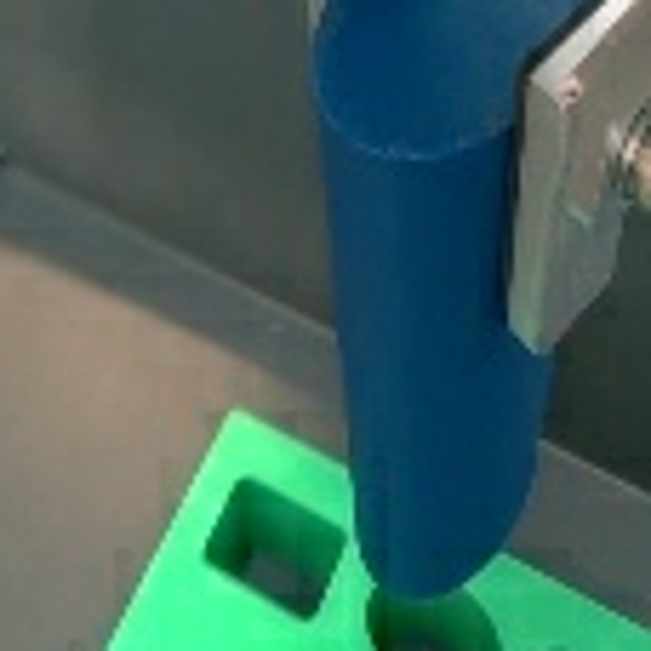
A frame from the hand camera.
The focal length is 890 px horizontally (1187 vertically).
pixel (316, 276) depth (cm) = 47.3
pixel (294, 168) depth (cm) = 44.7
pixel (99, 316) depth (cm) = 49.6
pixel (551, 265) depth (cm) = 11.8
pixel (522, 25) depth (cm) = 11.9
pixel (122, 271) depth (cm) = 51.1
